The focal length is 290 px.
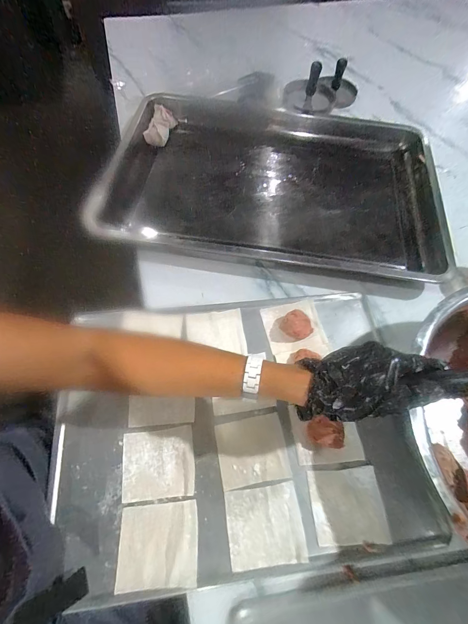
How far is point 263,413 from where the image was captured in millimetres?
392

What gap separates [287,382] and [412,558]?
0.871 ft

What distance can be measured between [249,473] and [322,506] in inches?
3.64

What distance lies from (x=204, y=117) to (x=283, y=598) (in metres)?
0.815

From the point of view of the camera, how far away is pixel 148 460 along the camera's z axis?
36.0 centimetres

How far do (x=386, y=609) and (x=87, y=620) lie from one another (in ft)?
1.041

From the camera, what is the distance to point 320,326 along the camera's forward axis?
44.9cm

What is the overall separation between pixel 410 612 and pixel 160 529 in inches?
10.89

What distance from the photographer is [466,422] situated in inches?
15.63

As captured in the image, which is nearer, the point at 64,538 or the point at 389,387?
the point at 389,387

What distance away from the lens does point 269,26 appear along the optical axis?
2.763 feet

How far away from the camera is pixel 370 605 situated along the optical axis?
12.11 inches

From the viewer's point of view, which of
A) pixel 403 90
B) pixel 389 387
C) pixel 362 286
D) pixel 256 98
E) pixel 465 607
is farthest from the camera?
pixel 403 90

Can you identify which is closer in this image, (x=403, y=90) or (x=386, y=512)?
(x=386, y=512)

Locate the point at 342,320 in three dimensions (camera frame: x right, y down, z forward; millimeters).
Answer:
(170, 13, 460)

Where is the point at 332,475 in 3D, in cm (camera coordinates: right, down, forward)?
(12.1, 20.2, 36.3)

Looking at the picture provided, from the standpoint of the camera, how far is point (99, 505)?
33.8 cm

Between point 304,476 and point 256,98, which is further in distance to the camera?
point 256,98

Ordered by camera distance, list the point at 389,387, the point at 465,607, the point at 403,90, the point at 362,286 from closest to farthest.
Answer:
the point at 389,387, the point at 465,607, the point at 362,286, the point at 403,90

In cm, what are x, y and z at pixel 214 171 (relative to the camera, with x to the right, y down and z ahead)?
(-3.8, -27.8, 58.4)

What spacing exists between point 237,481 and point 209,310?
0.766 feet

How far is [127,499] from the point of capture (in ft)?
1.124
